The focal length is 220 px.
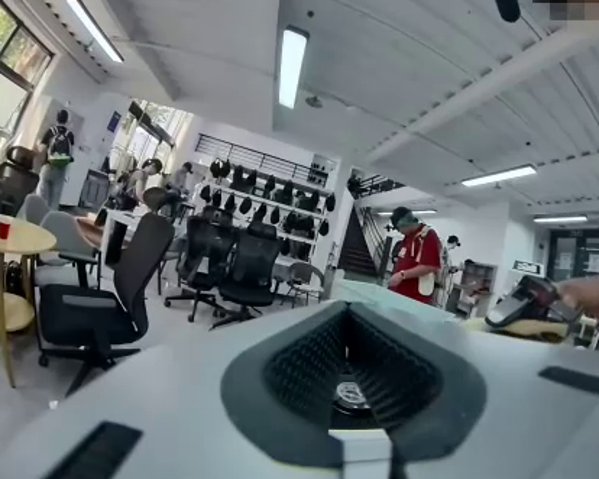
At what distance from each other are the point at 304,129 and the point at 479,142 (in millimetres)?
2895

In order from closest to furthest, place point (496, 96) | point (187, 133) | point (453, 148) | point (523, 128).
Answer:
point (496, 96), point (523, 128), point (453, 148), point (187, 133)

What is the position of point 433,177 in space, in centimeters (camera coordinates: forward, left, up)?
(380.9, -273.4, 122.3)

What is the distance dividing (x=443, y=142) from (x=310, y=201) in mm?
2236

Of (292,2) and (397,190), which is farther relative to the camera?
(397,190)

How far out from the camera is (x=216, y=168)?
3.101m

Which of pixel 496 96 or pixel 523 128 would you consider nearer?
pixel 496 96

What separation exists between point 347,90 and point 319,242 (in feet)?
8.068

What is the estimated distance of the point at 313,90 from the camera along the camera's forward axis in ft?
7.789

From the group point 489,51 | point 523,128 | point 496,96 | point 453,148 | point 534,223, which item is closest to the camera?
point 489,51

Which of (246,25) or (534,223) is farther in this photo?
(534,223)

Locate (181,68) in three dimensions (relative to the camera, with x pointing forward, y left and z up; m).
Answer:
(2.532, 1.886, 2.403)

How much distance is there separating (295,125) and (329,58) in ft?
5.996

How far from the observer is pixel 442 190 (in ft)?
13.118

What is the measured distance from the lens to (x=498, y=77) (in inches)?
40.33

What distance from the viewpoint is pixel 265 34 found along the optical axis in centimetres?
160.3

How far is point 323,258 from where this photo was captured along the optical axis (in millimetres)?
3823

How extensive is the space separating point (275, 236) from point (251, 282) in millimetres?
597

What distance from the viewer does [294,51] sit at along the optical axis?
139.2 cm

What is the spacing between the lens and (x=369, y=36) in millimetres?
1317

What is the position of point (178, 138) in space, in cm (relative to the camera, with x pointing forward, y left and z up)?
(563.6, 358.5, 274.2)

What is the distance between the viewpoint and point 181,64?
242.8cm

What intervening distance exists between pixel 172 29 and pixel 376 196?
17.523 ft
